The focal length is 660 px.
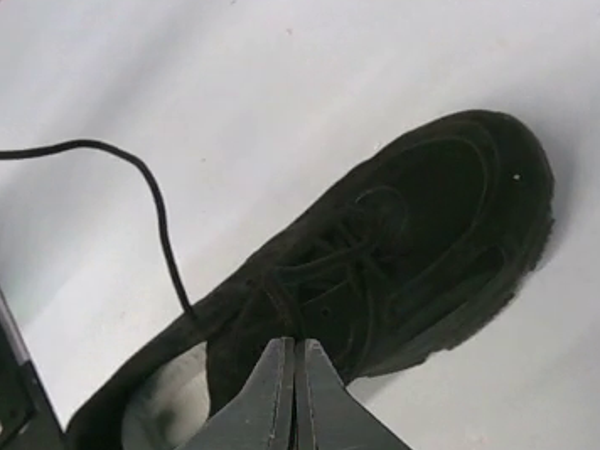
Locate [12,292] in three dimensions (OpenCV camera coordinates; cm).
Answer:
(-23.9, 5.6, 54.5)

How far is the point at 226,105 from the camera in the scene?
1.511 ft

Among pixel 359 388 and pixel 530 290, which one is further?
pixel 359 388

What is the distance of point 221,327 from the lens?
0.964ft

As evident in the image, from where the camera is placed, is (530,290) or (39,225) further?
(39,225)

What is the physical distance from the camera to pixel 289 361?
124 mm

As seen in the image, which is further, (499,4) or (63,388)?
(63,388)

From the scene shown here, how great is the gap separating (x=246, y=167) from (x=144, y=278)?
4.36 inches

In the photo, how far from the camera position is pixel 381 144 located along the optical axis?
389 millimetres

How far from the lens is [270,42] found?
0.451 m

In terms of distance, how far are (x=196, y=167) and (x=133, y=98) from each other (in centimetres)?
9.4

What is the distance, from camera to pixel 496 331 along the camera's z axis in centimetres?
33.1

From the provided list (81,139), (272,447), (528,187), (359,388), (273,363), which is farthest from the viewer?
(81,139)

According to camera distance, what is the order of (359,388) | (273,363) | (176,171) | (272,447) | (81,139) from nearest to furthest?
1. (272,447)
2. (273,363)
3. (359,388)
4. (176,171)
5. (81,139)

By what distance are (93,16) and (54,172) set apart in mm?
134

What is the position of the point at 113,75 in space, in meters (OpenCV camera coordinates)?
(-0.148, -0.118, 0.533)

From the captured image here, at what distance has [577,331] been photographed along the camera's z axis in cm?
31.1

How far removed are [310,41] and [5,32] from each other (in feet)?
1.150

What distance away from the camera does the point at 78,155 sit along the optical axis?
538mm

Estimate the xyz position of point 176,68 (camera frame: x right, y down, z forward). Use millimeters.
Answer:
(-91, -115, 495)

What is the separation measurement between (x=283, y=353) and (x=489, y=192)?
183mm

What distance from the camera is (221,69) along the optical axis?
47.0cm

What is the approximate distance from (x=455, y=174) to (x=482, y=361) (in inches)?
3.99
